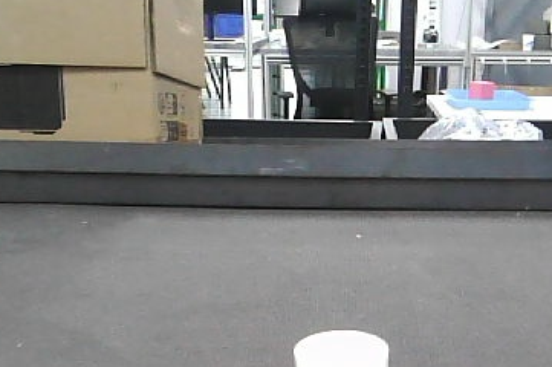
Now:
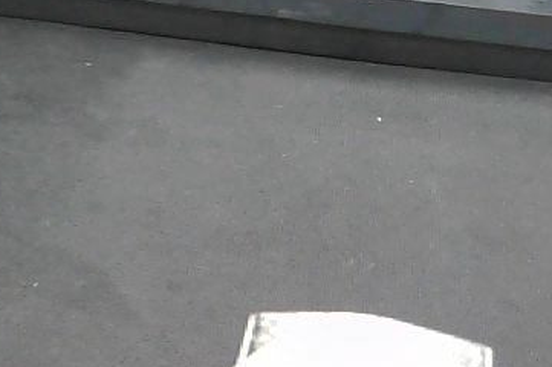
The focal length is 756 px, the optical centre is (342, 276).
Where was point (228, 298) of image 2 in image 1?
[217, 343]
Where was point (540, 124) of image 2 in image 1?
[511, 232]
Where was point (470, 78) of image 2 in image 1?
[439, 211]
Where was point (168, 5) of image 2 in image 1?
[159, 172]
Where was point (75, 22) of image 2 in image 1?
[74, 198]
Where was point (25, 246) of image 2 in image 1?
[12, 323]
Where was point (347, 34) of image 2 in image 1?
[322, 181]
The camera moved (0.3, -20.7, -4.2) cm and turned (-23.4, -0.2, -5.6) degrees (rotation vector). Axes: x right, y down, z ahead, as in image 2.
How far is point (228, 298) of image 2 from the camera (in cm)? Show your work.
Match in image 1: (217, 343)
Lens distortion: small
Corrected for the turn = (217, 343) rotated by (23.4, 0.2, 5.6) degrees = (223, 12)
Shift in y = 12 - 298 = -286 px
Pixels from centre = 12 - 276 = -264 px
Depth = (focal length × move down - pixels from centre × move ahead) / shift = (756 × (-20.7) - (-264) × (-4.2)) / (-286) = (-15649.2 - 1108.8) / (-286) = -16758 / (-286) = 58.6 cm
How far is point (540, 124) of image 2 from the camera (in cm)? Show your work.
Match in image 1: (511, 232)
Lens distortion: small
Corrected for the turn = (511, 232) rotated by (23.4, 0.2, 5.6) degrees = (553, -84)
Shift in y = -84 - 124 = -208 px
Pixels from centre = -84 - 276 = -360 px
Depth = (focal length × move down - pixels from centre × move ahead) / shift = (756 × (-20.7) - (-360) × (-4.2)) / (-208) = (-15649.2 - 1512) / (-208) = -17161.2 / (-208) = 82.5 cm
